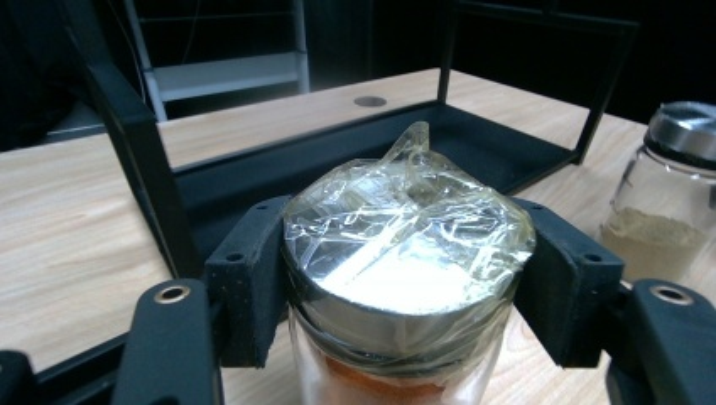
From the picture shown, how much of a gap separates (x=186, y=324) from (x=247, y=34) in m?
1.666

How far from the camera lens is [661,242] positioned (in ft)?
0.763

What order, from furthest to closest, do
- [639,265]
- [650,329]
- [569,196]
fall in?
[569,196]
[639,265]
[650,329]

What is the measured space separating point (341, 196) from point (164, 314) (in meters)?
0.048

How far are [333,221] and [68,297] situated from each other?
235mm

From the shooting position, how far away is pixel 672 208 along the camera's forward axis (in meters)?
0.221

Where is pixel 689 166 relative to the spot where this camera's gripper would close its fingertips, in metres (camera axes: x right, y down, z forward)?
(0.180, -0.028, 0.094)

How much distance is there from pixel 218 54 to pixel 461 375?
1.669 metres

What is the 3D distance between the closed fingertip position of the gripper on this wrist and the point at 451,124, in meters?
0.372

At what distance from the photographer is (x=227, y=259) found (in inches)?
2.85

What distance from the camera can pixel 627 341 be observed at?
65 millimetres

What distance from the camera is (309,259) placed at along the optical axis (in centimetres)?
7.8

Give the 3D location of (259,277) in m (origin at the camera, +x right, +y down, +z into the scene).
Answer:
(-0.020, 0.015, 0.074)

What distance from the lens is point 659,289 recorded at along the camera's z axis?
0.066 meters

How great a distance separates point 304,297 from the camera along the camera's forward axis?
78mm

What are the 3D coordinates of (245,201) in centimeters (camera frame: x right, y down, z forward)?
(-9.2, -0.1, 29.9)

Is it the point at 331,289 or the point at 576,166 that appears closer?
the point at 331,289

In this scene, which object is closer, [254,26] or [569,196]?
[569,196]

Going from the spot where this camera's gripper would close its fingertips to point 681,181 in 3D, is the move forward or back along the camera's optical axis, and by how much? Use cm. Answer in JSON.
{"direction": "forward", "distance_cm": 9.9}

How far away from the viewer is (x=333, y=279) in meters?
0.073

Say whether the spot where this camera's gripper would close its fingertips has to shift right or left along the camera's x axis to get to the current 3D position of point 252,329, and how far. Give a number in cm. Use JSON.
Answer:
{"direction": "left", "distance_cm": 3.1}

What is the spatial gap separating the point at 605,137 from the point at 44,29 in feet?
6.289

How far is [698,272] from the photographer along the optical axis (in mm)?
266

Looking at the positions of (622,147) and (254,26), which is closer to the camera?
(622,147)

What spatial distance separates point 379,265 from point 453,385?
0.103ft

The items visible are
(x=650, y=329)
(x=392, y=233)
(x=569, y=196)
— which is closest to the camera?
(x=650, y=329)

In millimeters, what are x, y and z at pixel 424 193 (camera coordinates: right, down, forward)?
(17, -2, 93)
